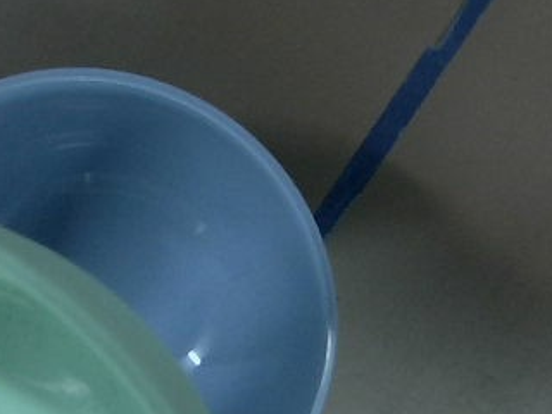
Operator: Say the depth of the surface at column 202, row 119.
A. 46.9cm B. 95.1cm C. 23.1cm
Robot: C
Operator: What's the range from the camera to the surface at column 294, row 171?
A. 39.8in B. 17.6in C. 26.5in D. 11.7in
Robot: D
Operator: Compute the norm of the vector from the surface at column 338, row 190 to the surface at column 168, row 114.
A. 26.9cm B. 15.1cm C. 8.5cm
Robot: C
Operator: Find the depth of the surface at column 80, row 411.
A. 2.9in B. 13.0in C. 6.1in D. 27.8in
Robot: C
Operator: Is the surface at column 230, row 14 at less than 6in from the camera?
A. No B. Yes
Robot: A
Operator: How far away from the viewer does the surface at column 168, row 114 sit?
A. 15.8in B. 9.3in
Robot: B
